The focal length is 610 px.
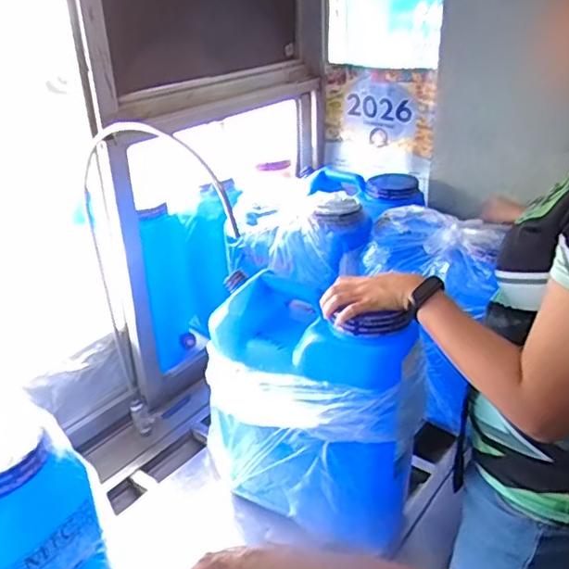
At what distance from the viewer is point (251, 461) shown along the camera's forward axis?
107.2 centimetres

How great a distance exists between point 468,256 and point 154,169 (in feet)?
2.642

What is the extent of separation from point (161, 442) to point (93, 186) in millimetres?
568

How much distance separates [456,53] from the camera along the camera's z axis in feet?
4.128

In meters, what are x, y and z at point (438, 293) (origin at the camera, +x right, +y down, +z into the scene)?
(0.215, 0.012, 0.846)

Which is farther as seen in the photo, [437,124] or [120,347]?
[437,124]

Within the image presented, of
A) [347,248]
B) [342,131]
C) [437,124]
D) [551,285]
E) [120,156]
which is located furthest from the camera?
[342,131]

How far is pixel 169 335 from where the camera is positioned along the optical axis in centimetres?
155.5

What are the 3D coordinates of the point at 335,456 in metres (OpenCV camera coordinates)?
(0.078, 0.267, 0.947)

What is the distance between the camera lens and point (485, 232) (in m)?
1.170

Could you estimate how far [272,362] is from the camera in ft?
3.161

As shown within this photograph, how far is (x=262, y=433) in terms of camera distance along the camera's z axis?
1.009 meters

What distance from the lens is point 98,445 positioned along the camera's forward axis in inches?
51.86

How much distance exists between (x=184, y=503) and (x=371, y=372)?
0.581 m

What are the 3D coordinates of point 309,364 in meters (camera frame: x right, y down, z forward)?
(0.037, 0.122, 0.927)

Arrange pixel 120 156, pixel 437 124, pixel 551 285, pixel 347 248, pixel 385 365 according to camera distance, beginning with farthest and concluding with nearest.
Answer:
pixel 437 124 > pixel 347 248 > pixel 120 156 > pixel 385 365 > pixel 551 285

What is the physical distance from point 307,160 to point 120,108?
0.652 metres

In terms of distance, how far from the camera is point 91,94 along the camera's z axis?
3.764 feet

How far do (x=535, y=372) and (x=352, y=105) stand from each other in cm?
115.1

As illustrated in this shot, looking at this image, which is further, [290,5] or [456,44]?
[290,5]

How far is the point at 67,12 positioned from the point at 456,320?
863mm

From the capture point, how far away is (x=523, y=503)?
82.1 centimetres

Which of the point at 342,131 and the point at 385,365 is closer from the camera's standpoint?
the point at 385,365
